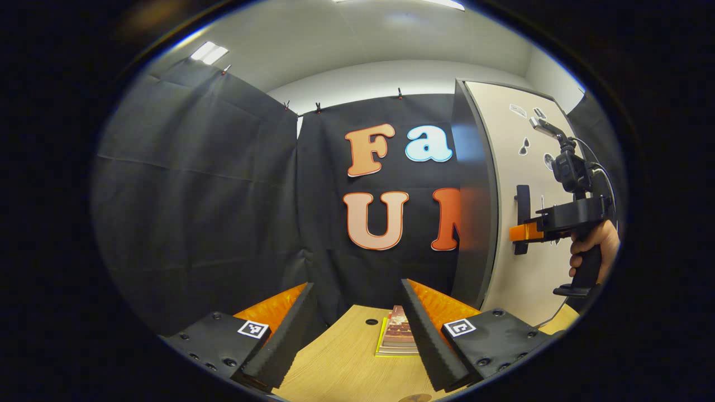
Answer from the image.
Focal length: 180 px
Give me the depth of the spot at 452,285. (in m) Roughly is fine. 0.64 m
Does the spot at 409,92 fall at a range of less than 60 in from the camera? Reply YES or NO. YES
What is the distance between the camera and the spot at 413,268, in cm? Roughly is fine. 73 cm
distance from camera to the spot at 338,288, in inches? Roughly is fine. 36 in
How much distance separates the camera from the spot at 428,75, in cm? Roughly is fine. 117 cm
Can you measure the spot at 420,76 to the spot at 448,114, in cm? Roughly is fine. 95 cm
